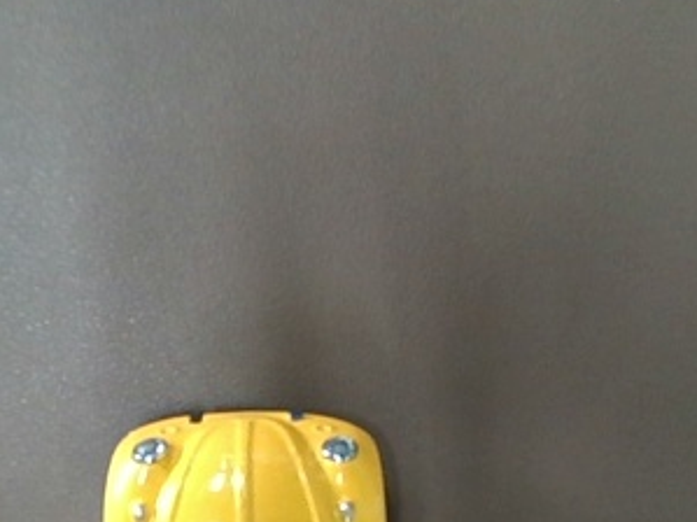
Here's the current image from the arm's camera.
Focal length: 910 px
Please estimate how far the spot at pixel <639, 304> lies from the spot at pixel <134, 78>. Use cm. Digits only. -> 10.1
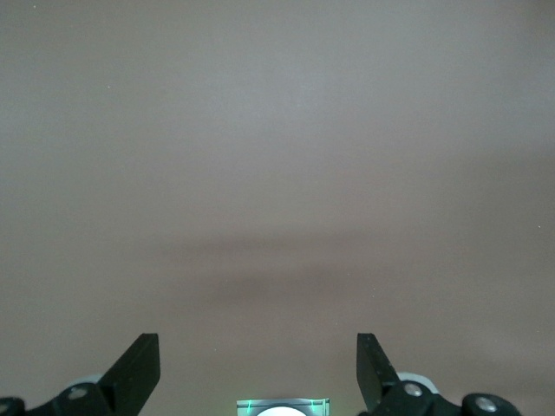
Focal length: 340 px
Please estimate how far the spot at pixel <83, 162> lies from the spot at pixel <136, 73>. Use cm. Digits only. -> 19.0
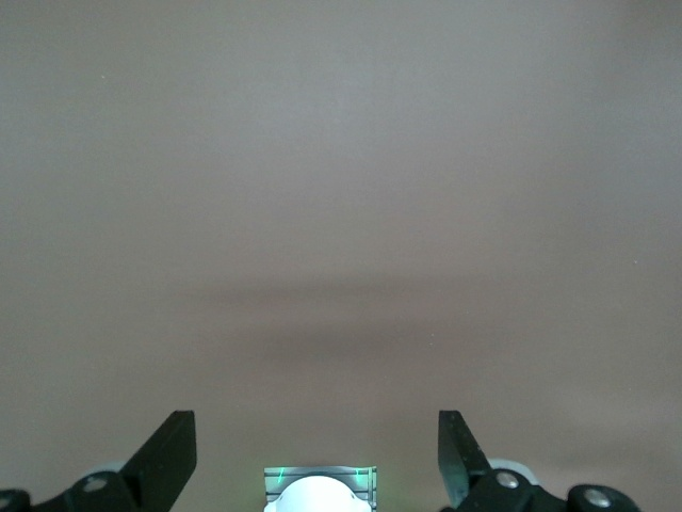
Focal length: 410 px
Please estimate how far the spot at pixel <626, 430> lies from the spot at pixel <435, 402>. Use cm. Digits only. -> 34.5
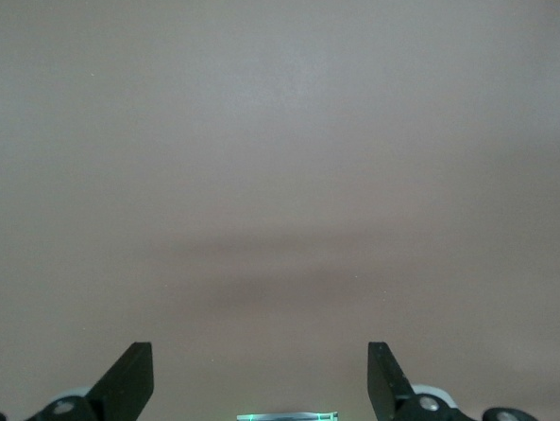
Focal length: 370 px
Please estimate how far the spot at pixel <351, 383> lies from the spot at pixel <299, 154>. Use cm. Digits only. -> 44.4
